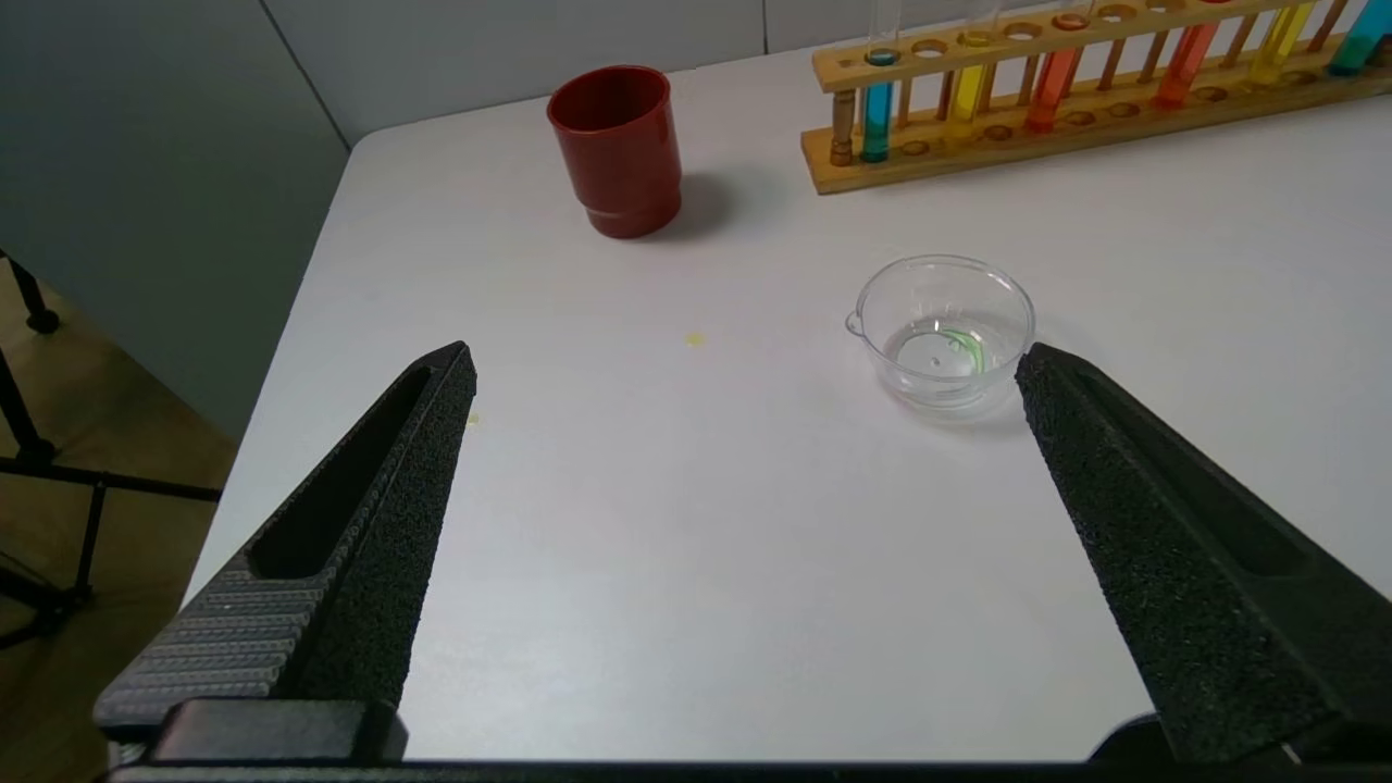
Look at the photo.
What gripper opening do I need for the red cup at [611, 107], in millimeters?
Best guess: 73 mm.
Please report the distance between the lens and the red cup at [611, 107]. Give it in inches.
Maybe 19.5 in.
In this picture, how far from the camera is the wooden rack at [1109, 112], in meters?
About 0.495 m.
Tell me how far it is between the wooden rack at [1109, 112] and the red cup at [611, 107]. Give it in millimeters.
My estimate is 354 mm.
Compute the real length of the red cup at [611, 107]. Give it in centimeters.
It comes to about 11.5 cm.
